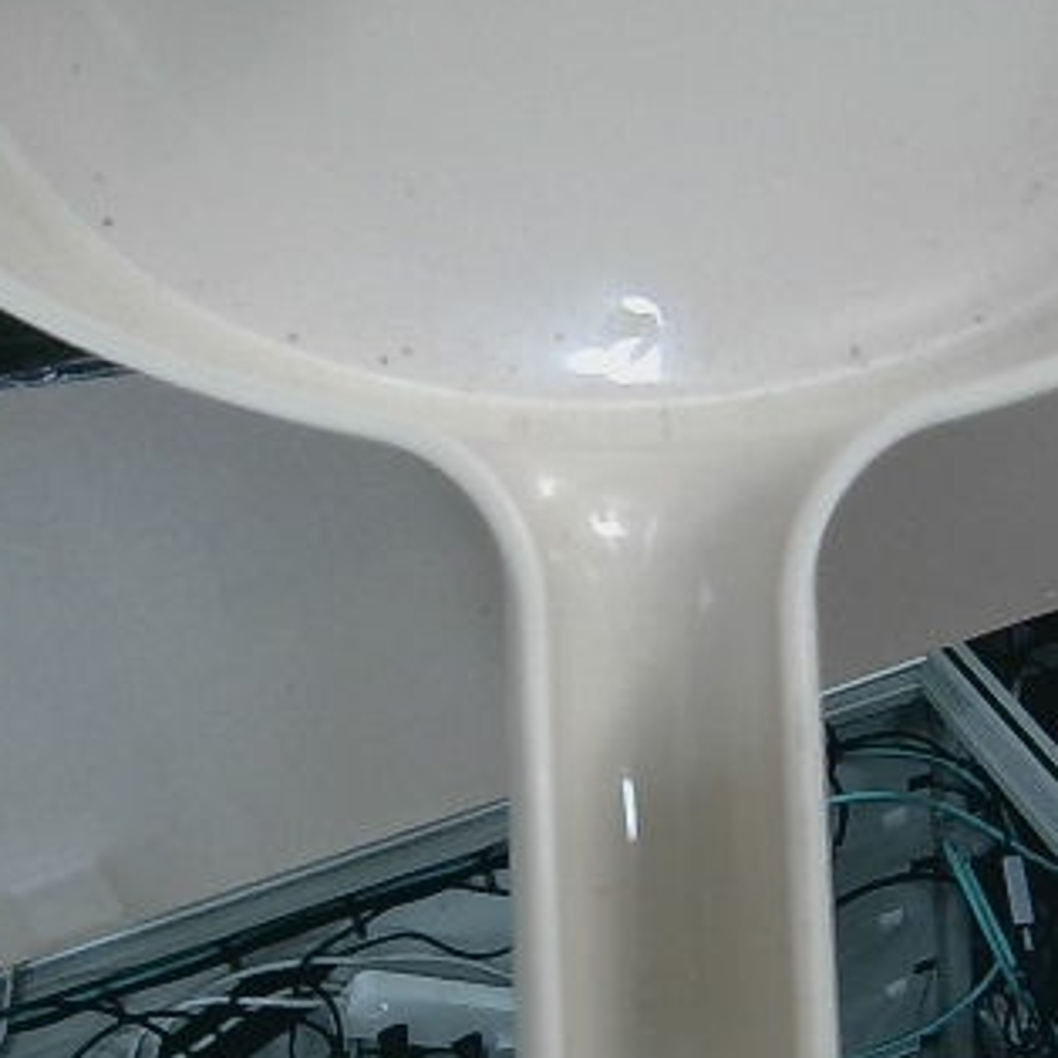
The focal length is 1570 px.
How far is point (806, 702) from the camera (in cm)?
15.4
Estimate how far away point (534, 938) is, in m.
0.151
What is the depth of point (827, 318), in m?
0.214
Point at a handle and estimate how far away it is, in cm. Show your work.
Position in the image: (678, 1049)
Edges: (522, 1016), (832, 1006)
Size in the image = sqrt((832 - 522)^2 + (1016 - 1006)^2) = 310 px
Real size ≈ 3.0 cm
Depth = focal length * real size / size in the image = 1570 * 3.0 / 310 = 15.2 cm
